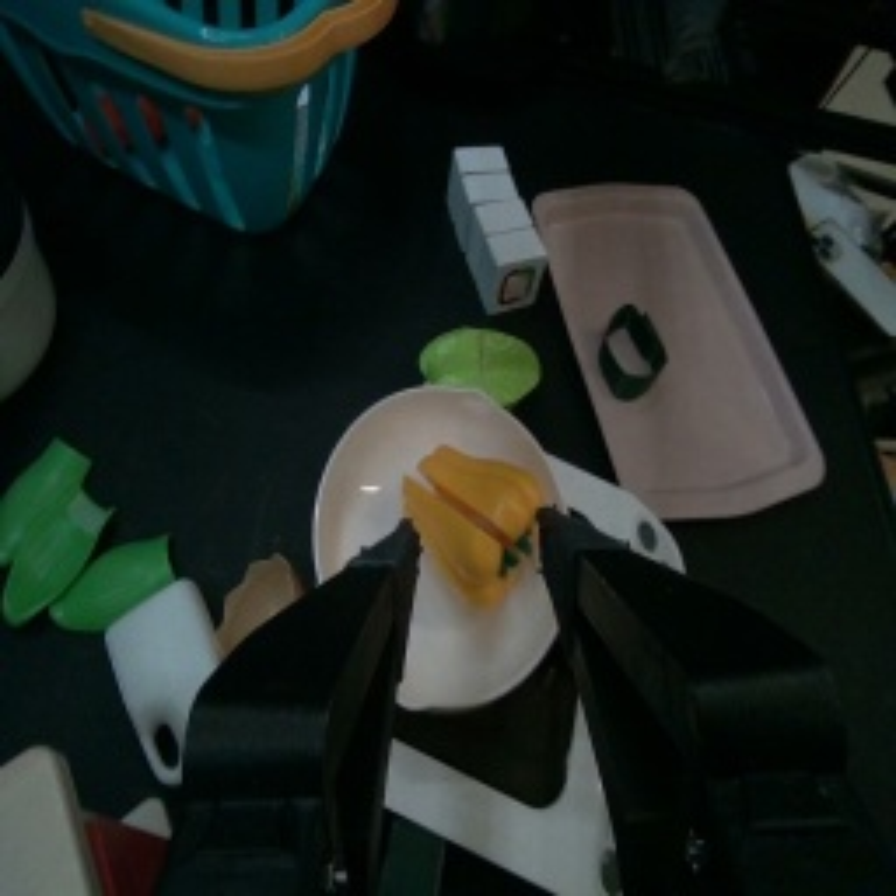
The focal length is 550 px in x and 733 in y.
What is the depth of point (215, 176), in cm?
36.5
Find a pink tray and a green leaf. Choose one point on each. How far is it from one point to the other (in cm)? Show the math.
Pink tray: pixel (719, 390), depth: about 39.7 cm
Green leaf: pixel (484, 362), depth: about 34.0 cm
Gap in the image plane: about 17.4 cm
Depth gap = 39.7 - 34.0 = 5.7 cm
Distance = sqrt(gap in the image plane^2 + depth gap^2) = sqrt(17.4^2 + 5.7^2) = 18.3 cm
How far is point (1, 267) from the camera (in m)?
0.283
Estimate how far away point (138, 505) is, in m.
0.300
